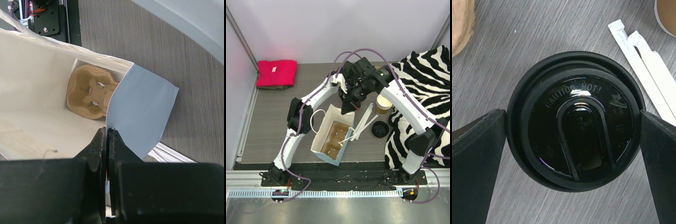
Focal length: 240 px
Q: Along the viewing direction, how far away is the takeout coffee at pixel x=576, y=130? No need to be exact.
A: 13 centimetres
